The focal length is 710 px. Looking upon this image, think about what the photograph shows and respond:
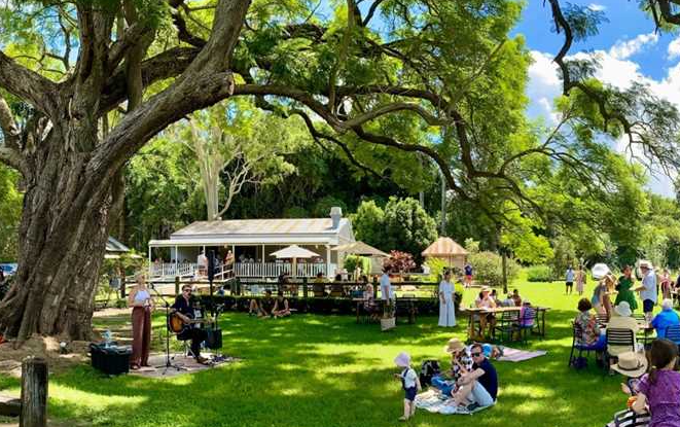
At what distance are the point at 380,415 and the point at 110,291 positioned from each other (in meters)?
20.3

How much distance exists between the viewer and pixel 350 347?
50.3 feet

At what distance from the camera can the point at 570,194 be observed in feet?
65.7

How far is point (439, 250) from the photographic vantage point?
106 feet

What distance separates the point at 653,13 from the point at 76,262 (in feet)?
36.7

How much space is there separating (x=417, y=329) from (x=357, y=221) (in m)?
27.9

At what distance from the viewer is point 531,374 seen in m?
12.0

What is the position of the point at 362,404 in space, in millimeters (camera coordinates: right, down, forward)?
(305, 2616, 9792)

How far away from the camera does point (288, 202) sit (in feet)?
177

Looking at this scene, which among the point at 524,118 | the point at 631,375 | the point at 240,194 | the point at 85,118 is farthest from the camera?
the point at 240,194

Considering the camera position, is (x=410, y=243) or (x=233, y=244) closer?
(x=233, y=244)

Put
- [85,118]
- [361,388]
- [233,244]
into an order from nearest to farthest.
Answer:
1. [361,388]
2. [85,118]
3. [233,244]

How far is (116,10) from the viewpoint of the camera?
11976 millimetres

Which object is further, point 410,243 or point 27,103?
point 410,243

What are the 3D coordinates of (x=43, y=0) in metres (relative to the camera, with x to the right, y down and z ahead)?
(-4.80, -3.45, 11.14)

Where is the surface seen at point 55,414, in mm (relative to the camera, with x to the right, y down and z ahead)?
(-3533, 2487, 8690)

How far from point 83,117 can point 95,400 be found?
678 centimetres

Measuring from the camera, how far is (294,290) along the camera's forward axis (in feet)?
84.1

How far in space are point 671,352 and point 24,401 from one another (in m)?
6.06

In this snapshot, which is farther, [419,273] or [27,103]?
[419,273]

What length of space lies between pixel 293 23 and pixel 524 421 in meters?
12.0

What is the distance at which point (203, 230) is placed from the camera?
130ft

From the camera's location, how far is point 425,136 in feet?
67.1
